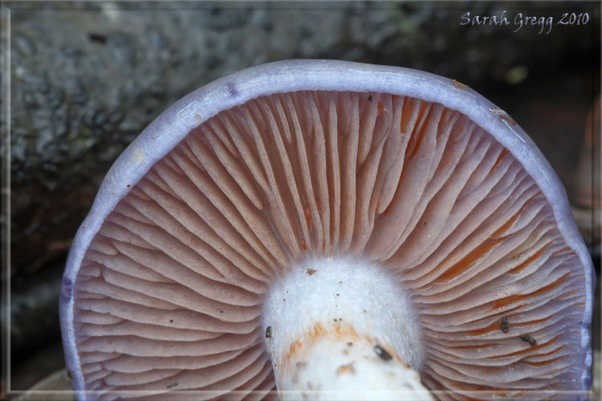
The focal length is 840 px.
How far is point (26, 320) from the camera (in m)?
0.143
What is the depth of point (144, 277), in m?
0.109
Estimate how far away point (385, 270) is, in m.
0.113
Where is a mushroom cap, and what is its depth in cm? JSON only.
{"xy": [425, 289], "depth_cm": 11.3}
